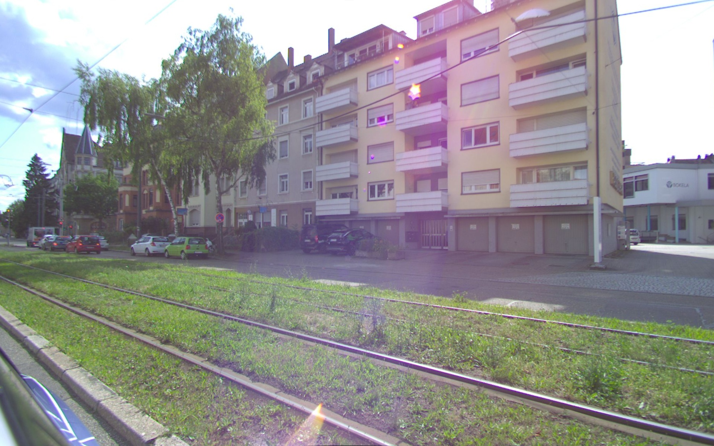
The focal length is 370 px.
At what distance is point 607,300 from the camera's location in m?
8.57

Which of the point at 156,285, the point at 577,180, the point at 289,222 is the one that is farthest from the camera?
the point at 289,222

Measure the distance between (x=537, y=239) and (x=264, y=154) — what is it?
17571 mm

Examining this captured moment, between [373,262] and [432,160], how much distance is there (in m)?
8.49

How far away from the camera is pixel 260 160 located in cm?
2553

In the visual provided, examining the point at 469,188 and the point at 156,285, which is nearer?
the point at 156,285

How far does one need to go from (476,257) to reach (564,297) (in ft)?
37.8

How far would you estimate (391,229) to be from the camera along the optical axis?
27.6 meters

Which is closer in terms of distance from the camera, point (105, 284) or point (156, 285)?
point (156, 285)

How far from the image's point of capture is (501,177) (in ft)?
73.1

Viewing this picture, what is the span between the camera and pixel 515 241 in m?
22.0

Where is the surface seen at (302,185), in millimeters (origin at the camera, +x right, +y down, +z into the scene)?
(-4427, -3165, 33534)

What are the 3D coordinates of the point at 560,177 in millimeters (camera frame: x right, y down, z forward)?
(11834, -2438, 20987)

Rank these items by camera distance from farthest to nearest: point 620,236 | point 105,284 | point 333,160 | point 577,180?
1. point 333,160
2. point 620,236
3. point 577,180
4. point 105,284

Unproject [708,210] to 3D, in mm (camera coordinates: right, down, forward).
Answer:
(48095, -1533, 49892)

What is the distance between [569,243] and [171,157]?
28717 millimetres

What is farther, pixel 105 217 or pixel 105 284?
pixel 105 217

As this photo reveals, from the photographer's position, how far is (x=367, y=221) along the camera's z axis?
29.2m

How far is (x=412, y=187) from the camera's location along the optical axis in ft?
90.2

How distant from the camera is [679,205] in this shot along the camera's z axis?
49.8m

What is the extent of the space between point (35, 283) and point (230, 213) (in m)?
31.2

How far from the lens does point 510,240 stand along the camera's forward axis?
22.2 metres

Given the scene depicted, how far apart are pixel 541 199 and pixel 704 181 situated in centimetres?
4831
